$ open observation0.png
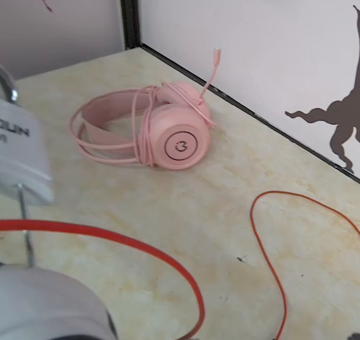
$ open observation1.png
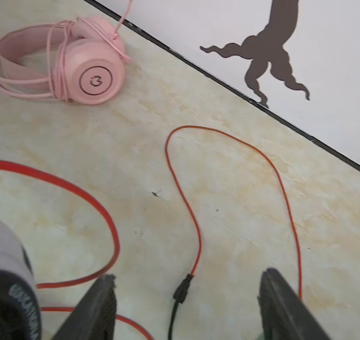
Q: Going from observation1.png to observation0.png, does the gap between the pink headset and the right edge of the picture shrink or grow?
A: shrink
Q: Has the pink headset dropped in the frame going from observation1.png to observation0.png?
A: yes
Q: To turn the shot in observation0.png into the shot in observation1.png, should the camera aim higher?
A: no
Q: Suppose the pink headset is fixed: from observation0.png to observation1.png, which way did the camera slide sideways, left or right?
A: right
